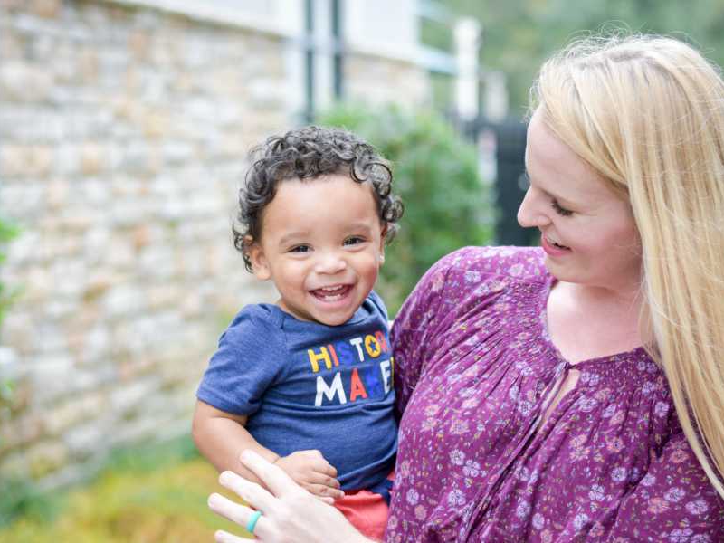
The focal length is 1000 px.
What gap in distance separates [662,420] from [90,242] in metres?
4.39

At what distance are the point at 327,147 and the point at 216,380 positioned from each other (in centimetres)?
57

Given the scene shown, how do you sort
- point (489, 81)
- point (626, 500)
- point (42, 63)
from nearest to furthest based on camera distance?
1. point (626, 500)
2. point (42, 63)
3. point (489, 81)

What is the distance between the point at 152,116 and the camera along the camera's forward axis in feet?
20.3

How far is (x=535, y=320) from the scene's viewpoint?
2.16 meters

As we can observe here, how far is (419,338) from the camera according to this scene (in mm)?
2371

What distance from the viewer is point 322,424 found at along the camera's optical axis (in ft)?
7.37

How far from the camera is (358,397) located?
2.31 meters

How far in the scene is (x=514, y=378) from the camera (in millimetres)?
2059

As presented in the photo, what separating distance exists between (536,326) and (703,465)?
49 centimetres

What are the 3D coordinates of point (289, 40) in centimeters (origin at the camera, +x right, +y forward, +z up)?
(-57, 783, 180)

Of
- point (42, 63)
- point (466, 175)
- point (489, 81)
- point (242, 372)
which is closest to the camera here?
point (242, 372)

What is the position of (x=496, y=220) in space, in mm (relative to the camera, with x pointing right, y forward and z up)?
(1221, 9119, 465)

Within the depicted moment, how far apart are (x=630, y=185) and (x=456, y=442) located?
23.8 inches

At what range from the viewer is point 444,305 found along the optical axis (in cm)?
232

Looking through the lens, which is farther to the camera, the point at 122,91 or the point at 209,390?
the point at 122,91

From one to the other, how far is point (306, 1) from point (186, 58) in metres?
2.09

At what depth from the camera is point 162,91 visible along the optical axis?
20.7 ft

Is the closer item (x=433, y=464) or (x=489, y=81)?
(x=433, y=464)

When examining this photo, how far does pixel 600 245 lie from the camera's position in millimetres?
1949

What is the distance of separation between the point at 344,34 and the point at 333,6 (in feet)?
0.86

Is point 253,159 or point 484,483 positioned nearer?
point 484,483

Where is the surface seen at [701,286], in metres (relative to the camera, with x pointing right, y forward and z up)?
(0.63, 1.85, -0.03)
